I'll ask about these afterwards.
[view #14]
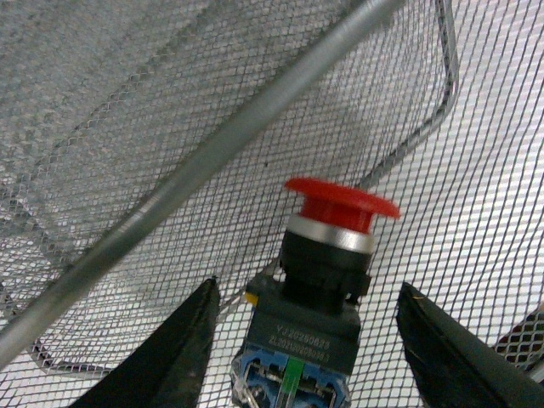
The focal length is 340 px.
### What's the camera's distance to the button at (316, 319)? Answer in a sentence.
The button at (316, 319) appears at a camera distance of 9.8 cm.

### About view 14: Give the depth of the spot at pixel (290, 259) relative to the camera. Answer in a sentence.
The range from the camera to the spot at pixel (290, 259) is 10.3 cm.

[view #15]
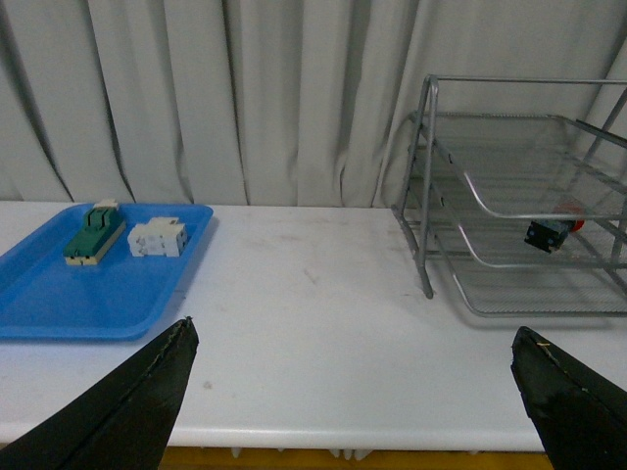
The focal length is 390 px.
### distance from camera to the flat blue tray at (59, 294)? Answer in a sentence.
In this image, the depth of the flat blue tray at (59, 294) is roughly 51.9 cm.

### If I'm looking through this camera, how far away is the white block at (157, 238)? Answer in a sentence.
The white block at (157, 238) appears at a camera distance of 58.1 cm.

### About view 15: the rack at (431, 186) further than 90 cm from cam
No.

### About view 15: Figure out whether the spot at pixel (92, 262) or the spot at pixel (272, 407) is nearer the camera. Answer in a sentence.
The spot at pixel (272, 407) and the spot at pixel (92, 262) differ in depth, and the closer of them is the spot at pixel (272, 407).

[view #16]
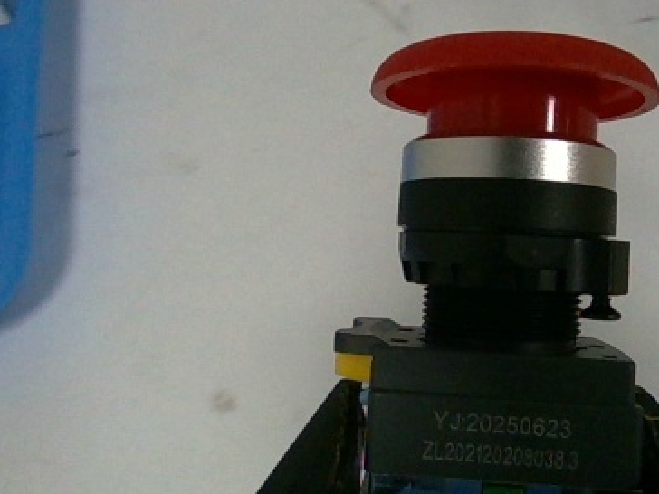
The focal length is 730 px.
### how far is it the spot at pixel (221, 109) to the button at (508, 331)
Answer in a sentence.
The estimated distance from the button at (508, 331) to the spot at pixel (221, 109) is 29.9 cm.

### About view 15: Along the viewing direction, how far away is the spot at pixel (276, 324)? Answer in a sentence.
The distance between the lens and the spot at pixel (276, 324) is 47.7 cm.

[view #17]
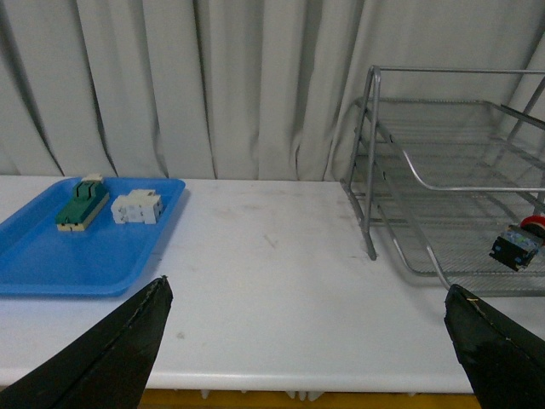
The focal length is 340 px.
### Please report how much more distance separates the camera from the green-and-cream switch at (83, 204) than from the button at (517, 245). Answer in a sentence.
Subtracting the depth of the button at (517, 245) from that of the green-and-cream switch at (83, 204) gives 24.2 cm.

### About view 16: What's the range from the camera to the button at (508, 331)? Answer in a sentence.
Relative to the camera, the button at (508, 331) sits at a depth of 8.2 cm.

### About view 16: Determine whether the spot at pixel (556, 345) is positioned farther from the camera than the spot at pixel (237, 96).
No.

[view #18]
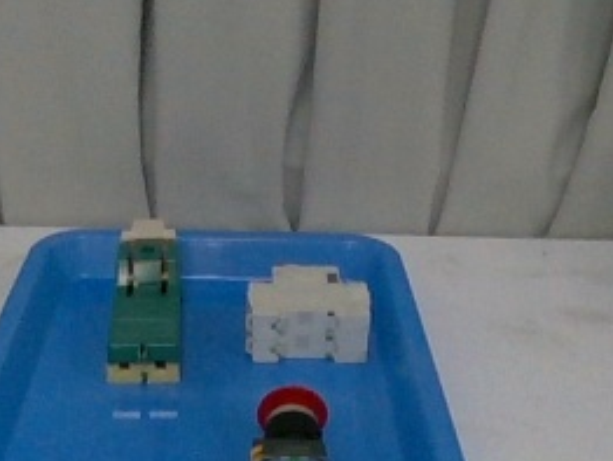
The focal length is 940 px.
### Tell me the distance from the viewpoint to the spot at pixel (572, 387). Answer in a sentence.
Looking through the camera, the spot at pixel (572, 387) is about 57.7 cm away.

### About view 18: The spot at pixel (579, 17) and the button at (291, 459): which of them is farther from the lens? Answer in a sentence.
Out of the spot at pixel (579, 17) and the button at (291, 459), the one further from the camera is the spot at pixel (579, 17).

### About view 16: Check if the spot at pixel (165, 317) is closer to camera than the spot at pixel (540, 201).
No.

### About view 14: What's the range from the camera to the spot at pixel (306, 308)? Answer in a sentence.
Relative to the camera, the spot at pixel (306, 308) sits at a depth of 9.9 cm.

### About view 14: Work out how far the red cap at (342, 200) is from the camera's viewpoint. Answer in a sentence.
The camera sees the red cap at (342, 200) at a depth of 9.6 cm.

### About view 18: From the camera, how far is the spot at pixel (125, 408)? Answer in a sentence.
The spot at pixel (125, 408) is at a depth of 53.2 cm.

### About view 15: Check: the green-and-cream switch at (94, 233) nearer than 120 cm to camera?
Yes.

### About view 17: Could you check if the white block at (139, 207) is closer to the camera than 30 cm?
No.

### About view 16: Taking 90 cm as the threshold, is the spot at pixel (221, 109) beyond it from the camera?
No.

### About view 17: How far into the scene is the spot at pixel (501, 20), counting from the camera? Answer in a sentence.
In camera coordinates, the spot at pixel (501, 20) has a depth of 56.2 cm.

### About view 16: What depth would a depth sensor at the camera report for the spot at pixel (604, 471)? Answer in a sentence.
Relative to the camera, the spot at pixel (604, 471) sits at a depth of 7.5 cm.

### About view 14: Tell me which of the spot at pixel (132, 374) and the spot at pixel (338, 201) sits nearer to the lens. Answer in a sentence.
Of the spot at pixel (132, 374) and the spot at pixel (338, 201), nearest the camera position is the spot at pixel (132, 374).

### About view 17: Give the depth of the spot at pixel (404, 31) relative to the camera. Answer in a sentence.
Judging by eye, the spot at pixel (404, 31) is 57.2 cm from the camera.

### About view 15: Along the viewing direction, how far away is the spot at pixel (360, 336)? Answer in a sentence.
Relative to the camera, the spot at pixel (360, 336) sits at a depth of 46.1 cm.

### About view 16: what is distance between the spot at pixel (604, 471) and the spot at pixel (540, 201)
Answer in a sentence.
The estimated distance from the spot at pixel (540, 201) to the spot at pixel (604, 471) is 3.0 cm.

